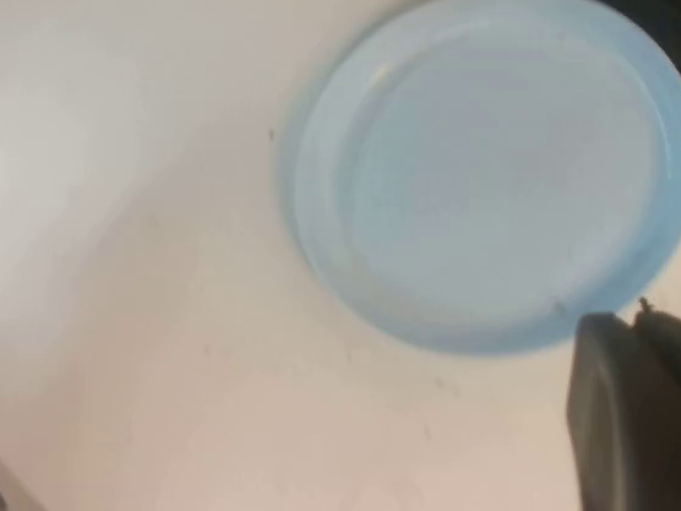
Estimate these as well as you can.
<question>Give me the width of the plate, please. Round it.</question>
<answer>7 inches</answer>
